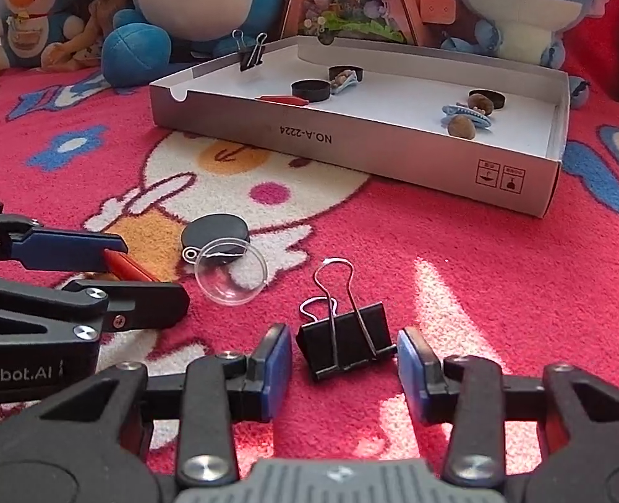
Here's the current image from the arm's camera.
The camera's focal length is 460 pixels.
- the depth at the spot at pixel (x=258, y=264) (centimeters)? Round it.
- about 21 centimeters
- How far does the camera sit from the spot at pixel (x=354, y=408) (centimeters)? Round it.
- about 15 centimeters
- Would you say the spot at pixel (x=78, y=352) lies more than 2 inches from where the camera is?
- yes
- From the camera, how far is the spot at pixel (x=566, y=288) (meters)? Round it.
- about 0.19 meters
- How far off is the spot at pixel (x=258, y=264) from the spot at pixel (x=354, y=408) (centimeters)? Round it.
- about 9 centimeters
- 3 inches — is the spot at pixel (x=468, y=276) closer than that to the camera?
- no
